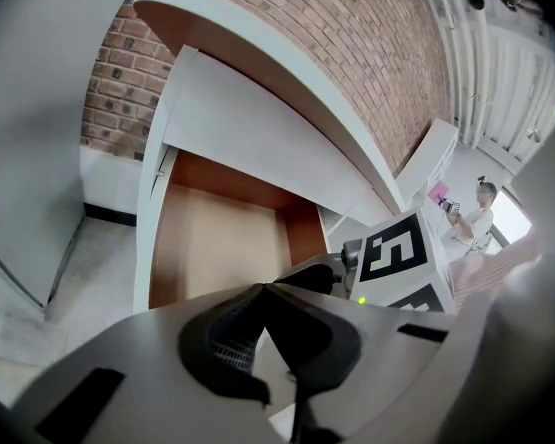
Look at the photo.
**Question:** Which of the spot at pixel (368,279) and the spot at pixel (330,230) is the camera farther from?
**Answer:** the spot at pixel (330,230)

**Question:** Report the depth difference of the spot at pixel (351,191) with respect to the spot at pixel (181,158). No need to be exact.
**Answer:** 70 mm

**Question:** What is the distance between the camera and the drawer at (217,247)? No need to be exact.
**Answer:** 245 mm

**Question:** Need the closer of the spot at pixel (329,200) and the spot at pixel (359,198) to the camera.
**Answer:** the spot at pixel (329,200)

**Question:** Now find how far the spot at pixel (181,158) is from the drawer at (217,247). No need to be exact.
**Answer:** 153 mm

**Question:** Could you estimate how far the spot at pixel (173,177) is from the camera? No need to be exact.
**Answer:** 207 mm

